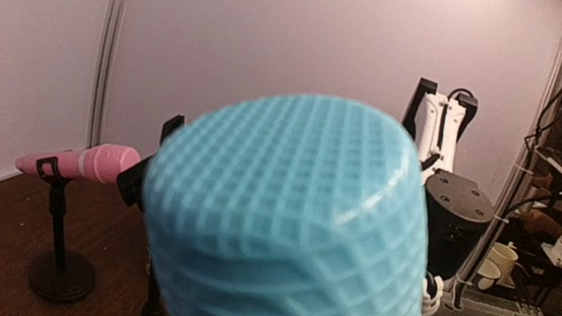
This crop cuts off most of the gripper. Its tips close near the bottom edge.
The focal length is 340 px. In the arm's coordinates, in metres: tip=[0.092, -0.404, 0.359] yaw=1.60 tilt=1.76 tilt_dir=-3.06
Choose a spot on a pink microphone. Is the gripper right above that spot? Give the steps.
Pink microphone: at (99, 164)
Going straight down, the gripper lands: below the image
Error right in the image ≈ -0.196 m
Error up in the image ≈ 0.221 m
Image right, in the arm's axes = (cos(yaw), sin(yaw)) = (cos(1.60), sin(1.60)) = (-0.029, 1.000)
Image up, in the arm's axes = (-sin(yaw), cos(yaw)) = (-1.000, -0.029)
Move = error right * image right + error up * image up = -0.196 * (-0.029, 1.000) + 0.221 * (-1.000, -0.029) = (-0.215, -0.202) m
Goal = tip + move = (0.092, -0.404) + (-0.215, -0.202) = (-0.123, -0.606) m
Distance to move = sqrt((-0.215)^2 + (-0.202)^2) = 0.295 m
Lined up (within 0.02 m)? 0.295 >= 0.02, so no
